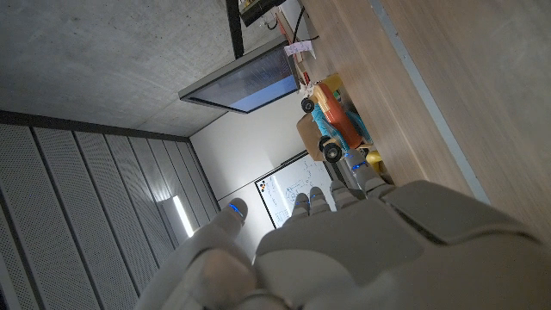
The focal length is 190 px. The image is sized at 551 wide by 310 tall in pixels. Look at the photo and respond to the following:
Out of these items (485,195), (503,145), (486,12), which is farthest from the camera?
(485,195)

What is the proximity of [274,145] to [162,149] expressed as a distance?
122.6 centimetres

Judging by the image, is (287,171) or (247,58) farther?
(287,171)

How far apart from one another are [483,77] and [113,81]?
5.579ft

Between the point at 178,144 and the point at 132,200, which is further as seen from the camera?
the point at 178,144

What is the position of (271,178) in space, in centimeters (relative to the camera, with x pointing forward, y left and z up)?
(213.9, 5.4, -14.6)

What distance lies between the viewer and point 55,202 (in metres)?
1.091

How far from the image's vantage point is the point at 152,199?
5.457 feet

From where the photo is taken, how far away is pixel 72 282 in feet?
3.304

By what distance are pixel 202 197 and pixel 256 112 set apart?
115.1cm

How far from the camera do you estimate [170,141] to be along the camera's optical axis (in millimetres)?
2220

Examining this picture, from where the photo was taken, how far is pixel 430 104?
0.735ft

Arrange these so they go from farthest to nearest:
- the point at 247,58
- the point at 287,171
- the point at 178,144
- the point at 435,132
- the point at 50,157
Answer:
the point at 178,144 → the point at 287,171 → the point at 50,157 → the point at 247,58 → the point at 435,132

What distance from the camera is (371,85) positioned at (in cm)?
34.6

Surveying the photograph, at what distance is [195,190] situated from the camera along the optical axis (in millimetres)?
2205

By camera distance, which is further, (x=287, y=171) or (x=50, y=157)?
(x=287, y=171)

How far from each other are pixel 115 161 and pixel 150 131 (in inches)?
21.92

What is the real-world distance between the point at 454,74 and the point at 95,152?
194.4cm

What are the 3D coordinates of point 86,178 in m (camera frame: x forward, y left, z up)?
(1.283, 1.278, -0.088)

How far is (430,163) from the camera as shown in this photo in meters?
0.282

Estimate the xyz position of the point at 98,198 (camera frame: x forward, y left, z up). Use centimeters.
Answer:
(129.1, 120.4, -21.1)

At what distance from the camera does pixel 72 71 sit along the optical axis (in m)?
1.065

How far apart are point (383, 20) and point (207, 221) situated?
2.268 metres
